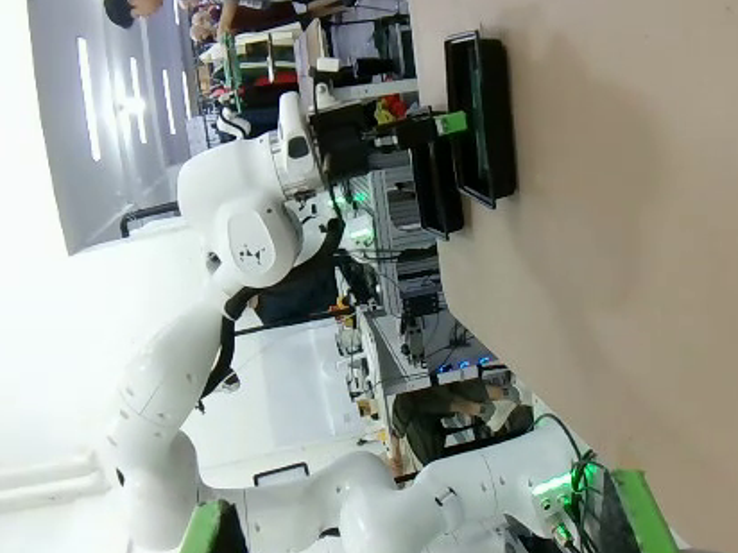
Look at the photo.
**Question:** Range to the spot at (735, 408)?
**Answer:** 1.2 ft.

**Question:** How far into the scene is the spot at (470, 197), counting from the camera?
**Answer:** 2.8 ft.

**Question:** depth check: the spot at (29, 61) beyond the spot at (396, 421)? Yes or no?
**Answer:** Yes.

**Question:** Depth-wise, which is further back, the spot at (443, 383) or the spot at (45, 217)?
**Answer:** The spot at (45, 217).

**Question:** What distance separates the spot at (470, 197) from the spot at (29, 61)?
**Answer:** 13.3 ft.

**Question:** Find the depth of the spot at (538, 165).
**Answer:** 2.0 ft.

